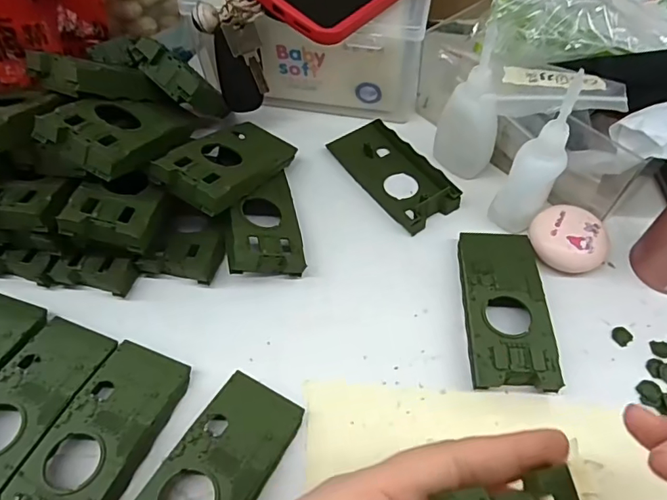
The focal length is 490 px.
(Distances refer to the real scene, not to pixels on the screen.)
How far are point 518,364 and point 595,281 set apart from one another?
0.094m

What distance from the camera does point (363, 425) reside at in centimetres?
26.6

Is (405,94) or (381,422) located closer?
(381,422)

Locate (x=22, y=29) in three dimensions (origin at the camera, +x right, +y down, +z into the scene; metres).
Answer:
(-0.220, -0.156, 0.353)

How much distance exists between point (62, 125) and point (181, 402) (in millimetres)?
163

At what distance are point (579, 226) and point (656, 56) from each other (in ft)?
0.345

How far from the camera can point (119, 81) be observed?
30.3cm

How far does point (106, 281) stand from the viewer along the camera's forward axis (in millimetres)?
306

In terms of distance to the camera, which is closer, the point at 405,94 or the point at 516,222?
the point at 516,222

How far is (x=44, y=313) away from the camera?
300mm

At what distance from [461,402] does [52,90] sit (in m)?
0.305

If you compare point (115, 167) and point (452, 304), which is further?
point (452, 304)

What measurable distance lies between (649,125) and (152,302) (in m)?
0.307

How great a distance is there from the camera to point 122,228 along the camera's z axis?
27.6cm

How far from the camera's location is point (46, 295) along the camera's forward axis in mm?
311

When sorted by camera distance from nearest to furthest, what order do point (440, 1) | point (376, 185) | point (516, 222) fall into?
point (516, 222)
point (376, 185)
point (440, 1)

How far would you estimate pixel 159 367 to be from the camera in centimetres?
27.3

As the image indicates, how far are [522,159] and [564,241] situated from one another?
5.8cm

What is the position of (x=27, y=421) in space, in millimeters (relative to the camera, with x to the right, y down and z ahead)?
(-156, 88, 255)

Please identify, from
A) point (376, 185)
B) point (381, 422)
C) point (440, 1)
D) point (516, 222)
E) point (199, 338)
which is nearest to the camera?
point (381, 422)

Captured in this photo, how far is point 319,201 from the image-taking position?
0.354 meters

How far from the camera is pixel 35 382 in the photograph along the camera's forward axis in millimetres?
269

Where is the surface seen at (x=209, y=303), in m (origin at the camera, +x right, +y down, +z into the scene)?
(-0.078, 0.034, 0.311)
